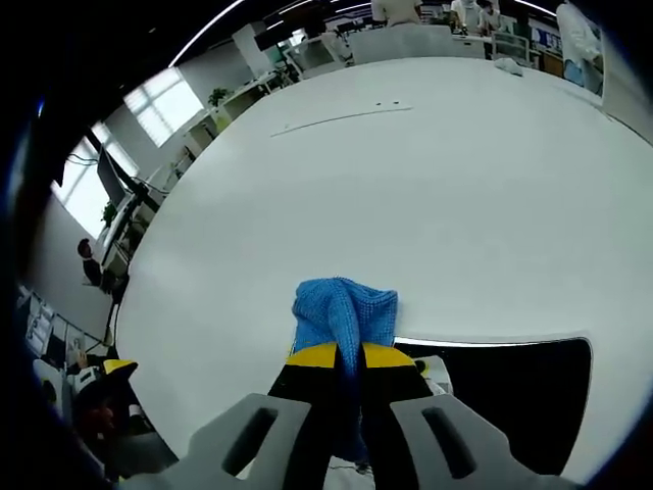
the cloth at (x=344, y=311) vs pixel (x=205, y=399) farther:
pixel (x=205, y=399)
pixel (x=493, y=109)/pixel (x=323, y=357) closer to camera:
pixel (x=323, y=357)
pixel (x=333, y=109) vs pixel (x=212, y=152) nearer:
pixel (x=333, y=109)
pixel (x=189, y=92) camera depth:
3114 mm
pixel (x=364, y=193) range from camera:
211 mm
